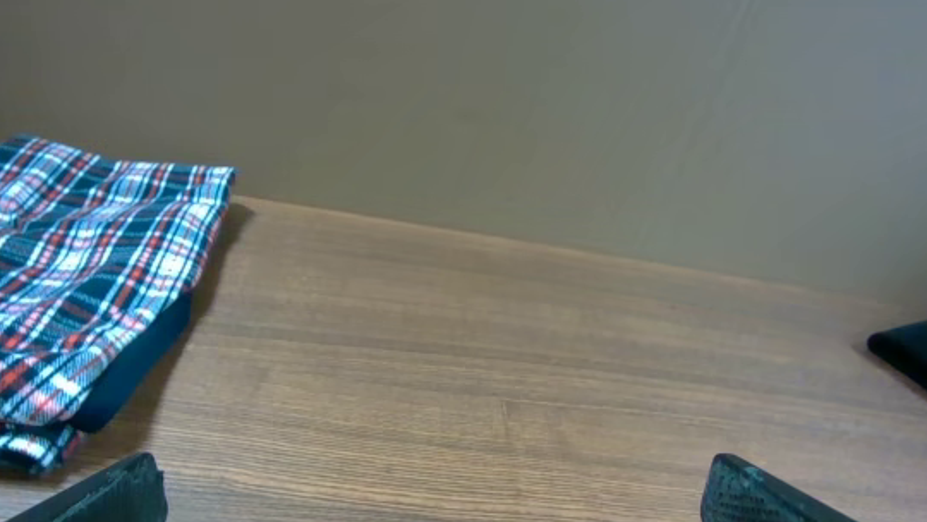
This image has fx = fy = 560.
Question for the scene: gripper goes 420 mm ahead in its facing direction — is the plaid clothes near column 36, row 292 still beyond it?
no
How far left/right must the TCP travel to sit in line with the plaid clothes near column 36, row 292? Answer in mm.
Best guess: 261 mm to the left.
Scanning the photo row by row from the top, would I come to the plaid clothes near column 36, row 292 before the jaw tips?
Yes.
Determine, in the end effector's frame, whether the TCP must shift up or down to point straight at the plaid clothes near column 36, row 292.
It's down.
